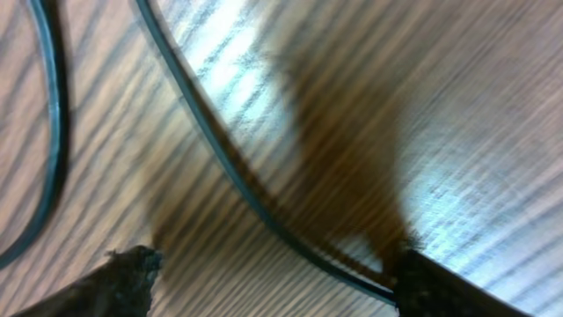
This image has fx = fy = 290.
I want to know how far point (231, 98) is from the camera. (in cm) Maybe 8.3 centimetres.
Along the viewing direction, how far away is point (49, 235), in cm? It's 10.5 centimetres away.
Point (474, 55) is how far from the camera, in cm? About 7.4 centimetres.
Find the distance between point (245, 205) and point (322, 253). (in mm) Best guess: 31 millimetres.
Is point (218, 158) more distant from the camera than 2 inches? Yes.
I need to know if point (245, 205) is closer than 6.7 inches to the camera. Yes.
